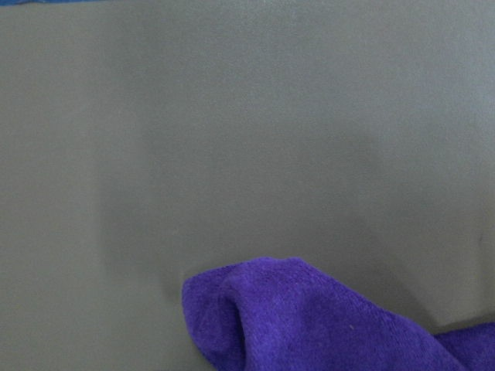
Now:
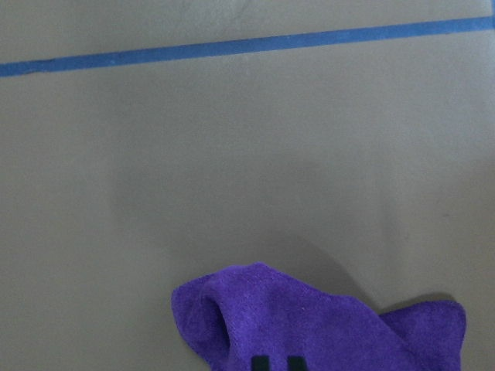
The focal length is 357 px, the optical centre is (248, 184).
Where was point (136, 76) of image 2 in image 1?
[154, 14]
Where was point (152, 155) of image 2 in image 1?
[168, 114]
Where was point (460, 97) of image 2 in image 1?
out of view
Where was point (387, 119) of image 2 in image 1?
[469, 87]
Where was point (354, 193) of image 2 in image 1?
[417, 179]
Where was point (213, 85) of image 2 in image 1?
[248, 30]
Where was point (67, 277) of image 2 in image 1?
[59, 254]
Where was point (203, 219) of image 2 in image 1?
[224, 198]
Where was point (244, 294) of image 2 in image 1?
[274, 300]
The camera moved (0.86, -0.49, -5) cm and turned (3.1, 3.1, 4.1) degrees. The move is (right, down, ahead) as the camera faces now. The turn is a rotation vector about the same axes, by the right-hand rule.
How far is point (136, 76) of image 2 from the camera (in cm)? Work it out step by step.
Match in image 1: (154, 14)
Lens distortion: small
With the camera's turn undone = (154, 14) rotated by (-3.1, -3.1, -4.1) degrees = (124, 42)
Parallax in y = 42 - 76 = -34 px
Pixels from centre = 42 - 184 = -142 px
Depth = (focal length · move down - pixels from centre · move ahead) / parallax = (357 · (-0.49) - (-142) · (-5)) / (-34) = (-174.93 - 710) / (-34) = -884.93 / (-34) = 26.0 cm
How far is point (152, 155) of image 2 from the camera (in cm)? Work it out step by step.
Match in image 1: (168, 114)
Lens distortion: small
With the camera's turn undone = (168, 114) rotated by (-3.1, -3.1, -4.1) degrees = (144, 140)
Parallax in y = 140 - 155 = -15 px
Pixels from centre = 140 - 184 = -44 px
Depth = (focal length · move down - pixels from centre · move ahead) / parallax = (357 · (-0.49) - (-44) · (-5)) / (-15) = (-174.93 - 220) / (-15) = -394.93 / (-15) = 26.3 cm
